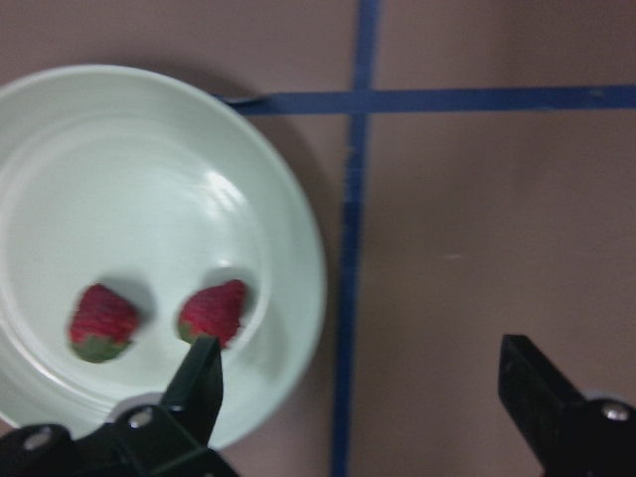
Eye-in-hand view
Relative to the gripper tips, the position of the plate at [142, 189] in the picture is higher.
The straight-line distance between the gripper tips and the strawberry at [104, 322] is 12.4 centimetres.
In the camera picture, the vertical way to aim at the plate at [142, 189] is up.
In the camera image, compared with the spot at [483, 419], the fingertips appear higher.
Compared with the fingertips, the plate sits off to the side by 9.9 centimetres to the left.
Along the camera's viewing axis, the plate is 21.8 centimetres out.
